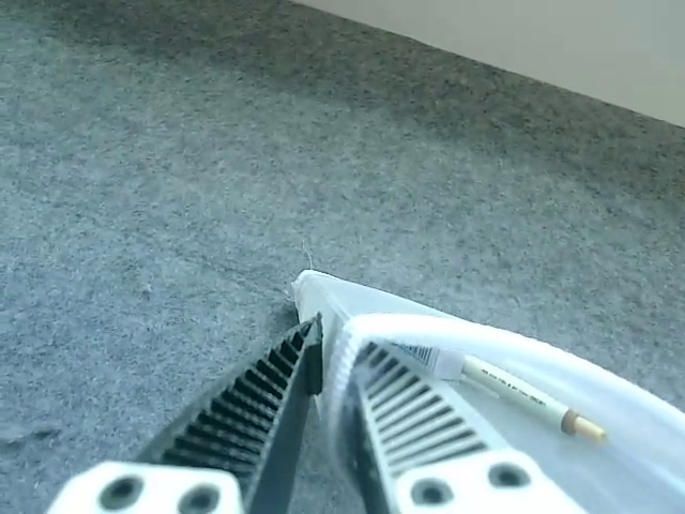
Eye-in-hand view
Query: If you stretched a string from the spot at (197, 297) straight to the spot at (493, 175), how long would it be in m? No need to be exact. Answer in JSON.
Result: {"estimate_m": 0.24}
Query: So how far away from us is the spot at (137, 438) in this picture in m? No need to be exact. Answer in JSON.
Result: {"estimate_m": 0.26}
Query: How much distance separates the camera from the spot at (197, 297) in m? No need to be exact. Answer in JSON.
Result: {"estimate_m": 0.31}
